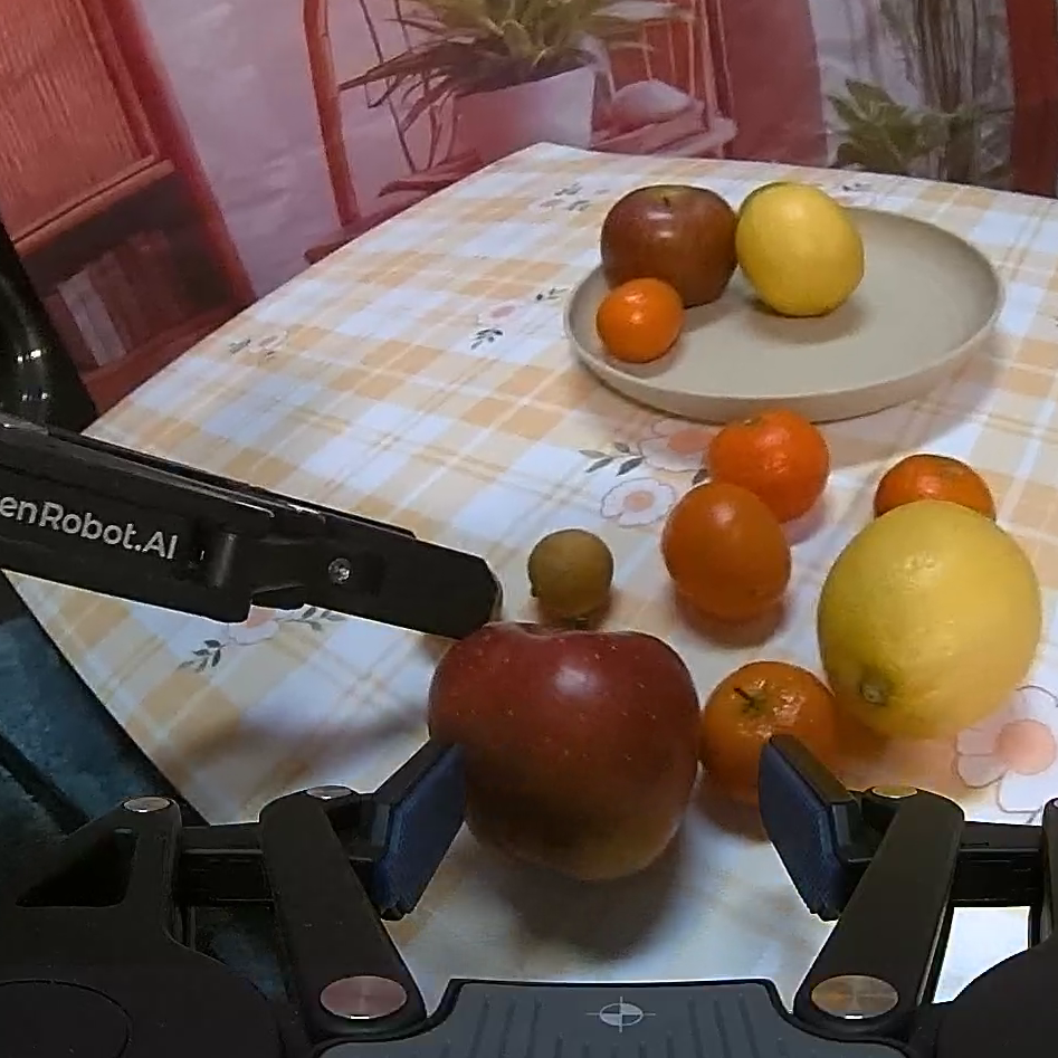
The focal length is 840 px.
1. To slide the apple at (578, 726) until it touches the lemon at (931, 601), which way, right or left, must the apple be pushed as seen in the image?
right
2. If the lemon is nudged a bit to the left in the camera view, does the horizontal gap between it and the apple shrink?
yes
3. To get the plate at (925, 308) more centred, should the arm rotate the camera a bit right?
yes
